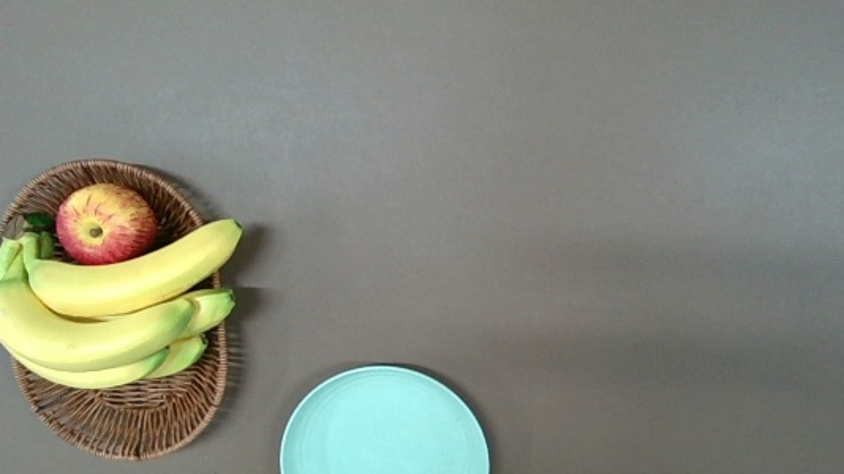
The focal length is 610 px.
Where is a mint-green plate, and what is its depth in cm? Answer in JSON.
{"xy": [383, 454], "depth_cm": 59.9}
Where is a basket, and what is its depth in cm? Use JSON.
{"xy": [141, 419], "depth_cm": 59.1}
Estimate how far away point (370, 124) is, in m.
0.549
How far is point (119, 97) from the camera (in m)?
0.551
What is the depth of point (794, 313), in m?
0.566
